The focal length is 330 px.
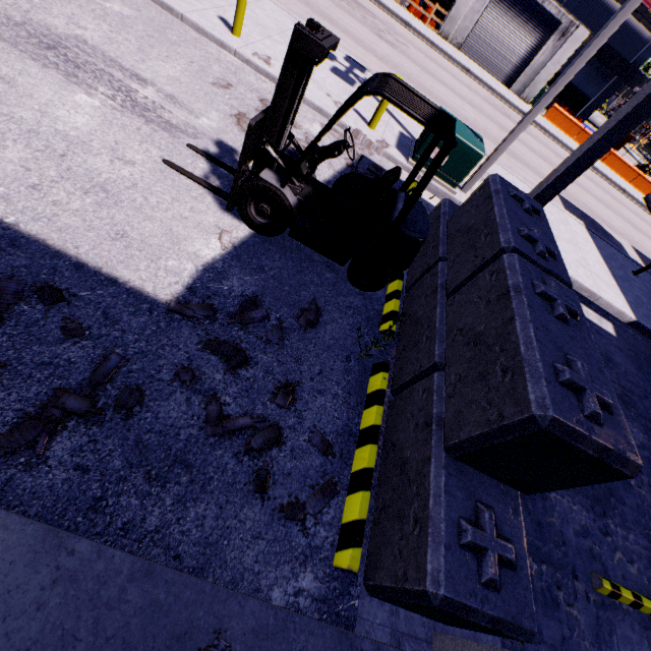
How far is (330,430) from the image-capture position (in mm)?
3459

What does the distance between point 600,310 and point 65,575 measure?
12.9 m

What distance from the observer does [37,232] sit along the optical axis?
3.21 m

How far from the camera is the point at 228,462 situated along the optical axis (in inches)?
113

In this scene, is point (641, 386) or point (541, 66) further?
point (541, 66)

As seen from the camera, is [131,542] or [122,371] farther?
[122,371]

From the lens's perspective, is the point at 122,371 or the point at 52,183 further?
the point at 52,183

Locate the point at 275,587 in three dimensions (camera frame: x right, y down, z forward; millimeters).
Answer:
(-393, 2046, 2543)

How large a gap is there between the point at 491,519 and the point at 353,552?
1177mm

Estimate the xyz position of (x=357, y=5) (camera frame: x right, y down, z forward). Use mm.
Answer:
(1760, -17568, 17875)

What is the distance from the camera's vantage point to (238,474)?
285 centimetres

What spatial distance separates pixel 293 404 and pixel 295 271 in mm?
1919

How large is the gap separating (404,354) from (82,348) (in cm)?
350

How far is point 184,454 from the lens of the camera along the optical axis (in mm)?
2752

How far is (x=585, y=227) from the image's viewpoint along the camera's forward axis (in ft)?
41.6

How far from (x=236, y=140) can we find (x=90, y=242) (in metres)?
3.29

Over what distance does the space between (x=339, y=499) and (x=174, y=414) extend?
68.1 inches

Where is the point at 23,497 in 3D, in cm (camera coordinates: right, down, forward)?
(-204, 116, 220)

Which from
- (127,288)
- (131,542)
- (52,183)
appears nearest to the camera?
(131,542)

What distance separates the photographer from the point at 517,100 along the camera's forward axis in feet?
80.9

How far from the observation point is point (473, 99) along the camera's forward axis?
60.0ft

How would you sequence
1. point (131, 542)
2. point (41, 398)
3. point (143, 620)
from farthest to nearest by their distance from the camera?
point (41, 398)
point (131, 542)
point (143, 620)

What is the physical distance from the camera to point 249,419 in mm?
3148
